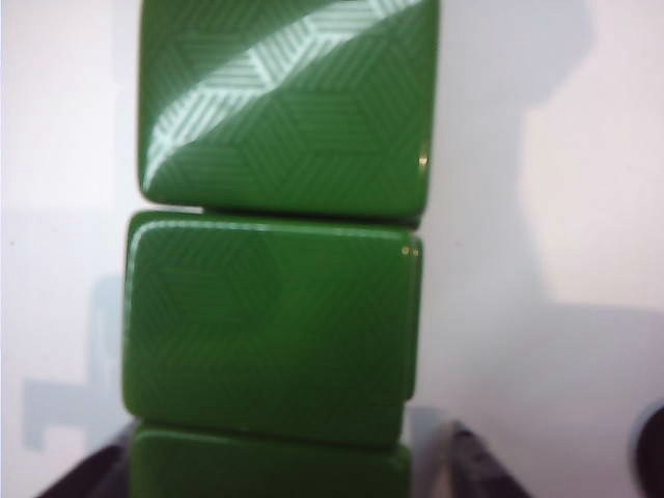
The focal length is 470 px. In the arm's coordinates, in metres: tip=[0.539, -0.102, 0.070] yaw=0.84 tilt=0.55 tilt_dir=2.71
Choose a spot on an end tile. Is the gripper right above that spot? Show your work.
End tile: pixel (271, 470)
Going straight down, the gripper lands at: (294, 438)
Error right in the picture ≈ 0.003 m
Error up in the picture ≈ 0.004 m
Picture right, in the arm's axes = (cos(yaw), sin(yaw)) = (cos(0.84), sin(0.84)) = (0.667, 0.745)
Picture up, in the arm's axes = (-sin(yaw), cos(yaw)) = (-0.745, 0.667)
Move = error right × picture right + error up × picture up = 0.003 × (0.667, 0.745) + 0.004 × (-0.745, 0.667) = (-0.001, 0.005) m
Goal = tip + move = (0.539, -0.102) + (-0.001, 0.005) = (0.538, -0.097) m
Length of the move = √((-0.001)² + 0.005²) = 0.005 m
Lined up (within 0.02 m)? 0.005 < 0.02, so yes
